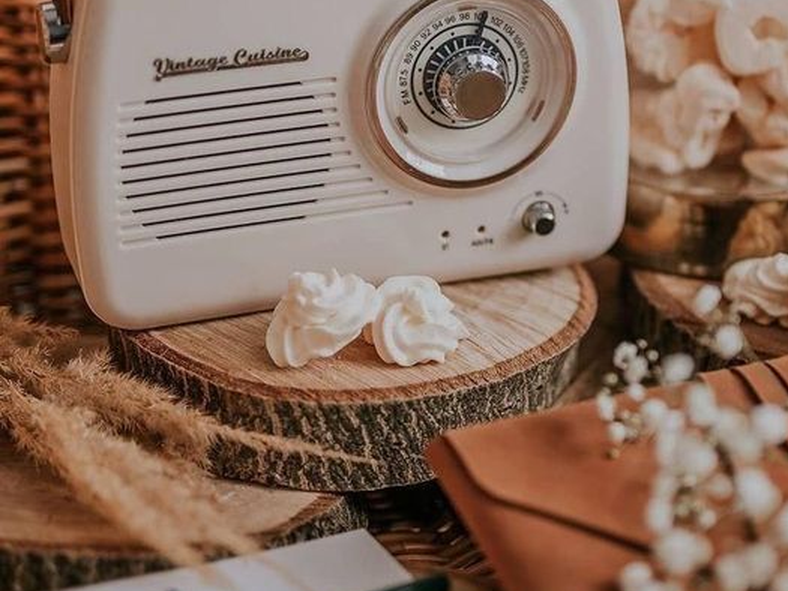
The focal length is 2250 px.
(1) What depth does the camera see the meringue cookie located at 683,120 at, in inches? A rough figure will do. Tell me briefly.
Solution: It's roughly 36 inches from the lens.
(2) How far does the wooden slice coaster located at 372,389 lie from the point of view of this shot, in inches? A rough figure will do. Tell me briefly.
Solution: About 32 inches.
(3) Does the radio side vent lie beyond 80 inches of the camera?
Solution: no
